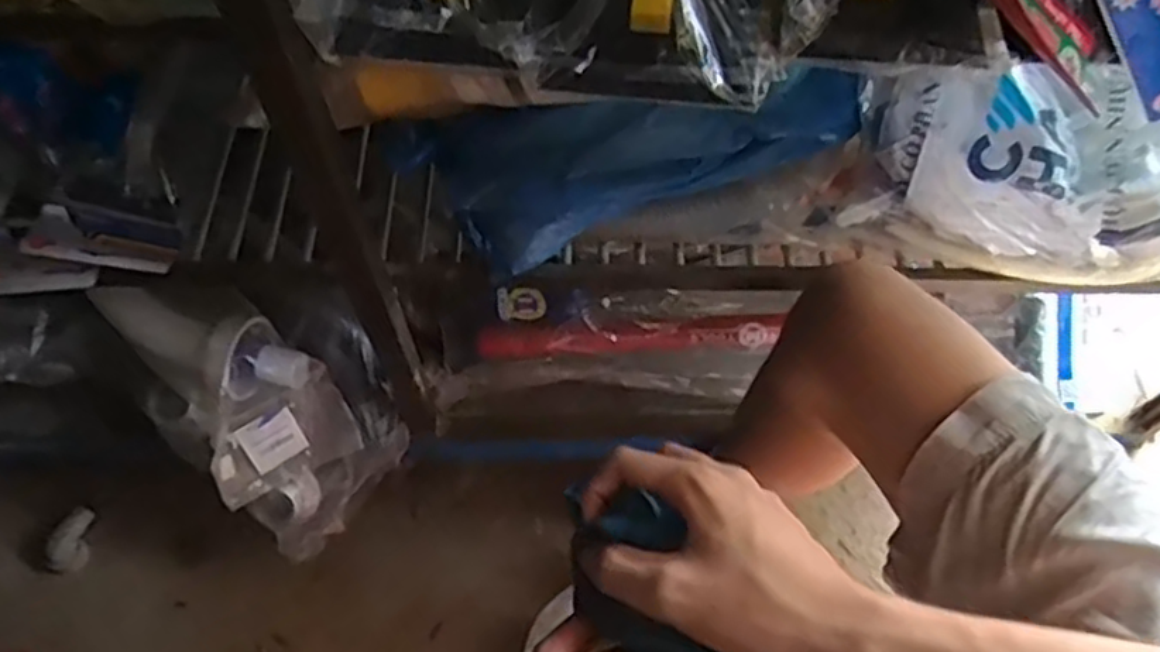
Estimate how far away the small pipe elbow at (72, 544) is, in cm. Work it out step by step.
Edges: (76, 507), (65, 573)
Actual size ≈ 7.6 cm
Size in the image = √((76 - 65)² + (573 - 507)²) = 67 px
Focal length ≈ 840 px
Depth = focal length · actual size / size in the image = 840 · 7.6 / 67 = 95.3 cm
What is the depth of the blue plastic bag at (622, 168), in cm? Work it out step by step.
Edges: (383, 156), (860, 91)
Actual size ≈ 35.5 cm
Size in the image = √((860 - 383)² + (156 - 91)²) = 481 px
Depth = focal length · actual size / size in the image = 840 · 35.5 / 481 = 62.0 cm
